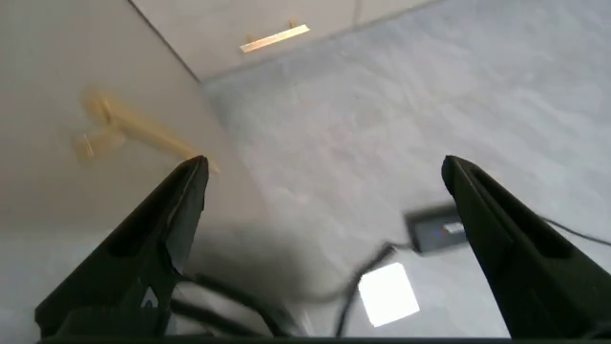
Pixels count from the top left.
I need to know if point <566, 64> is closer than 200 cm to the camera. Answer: yes
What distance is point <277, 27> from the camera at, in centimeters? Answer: 66.5
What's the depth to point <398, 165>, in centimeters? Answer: 82.5
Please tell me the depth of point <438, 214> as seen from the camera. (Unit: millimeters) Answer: 813
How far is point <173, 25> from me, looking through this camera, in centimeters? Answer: 55.1
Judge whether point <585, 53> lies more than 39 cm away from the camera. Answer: yes
